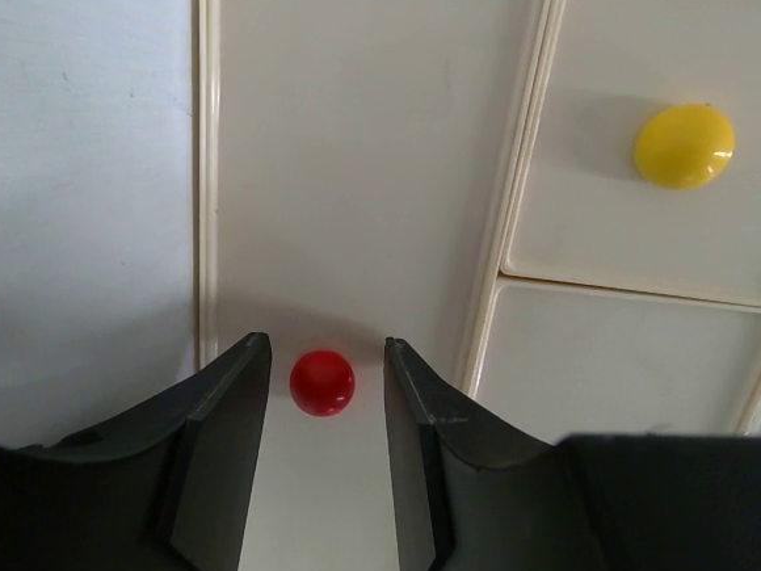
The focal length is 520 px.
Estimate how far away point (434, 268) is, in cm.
14.2
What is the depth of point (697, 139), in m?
0.12
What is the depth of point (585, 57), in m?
0.12
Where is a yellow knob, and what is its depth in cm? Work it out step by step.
Position in the image: (685, 146)
Edges: (684, 105), (684, 188)
Span in the image = 188 − 105 = 83 px
Real span ≈ 1.9 cm
Depth = focal length × real span / span in the image = 520 × 1.9 / 83 = 11.9 cm
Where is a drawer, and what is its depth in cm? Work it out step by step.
Position in the image: (580, 357)
Edges: (484, 354), (751, 387)
Span in the image = √((751 − 484)² + (387 − 354)²) = 269 px
Real span ≈ 7.6 cm
Depth = focal length × real span / span in the image = 520 × 7.6 / 269 = 14.7 cm
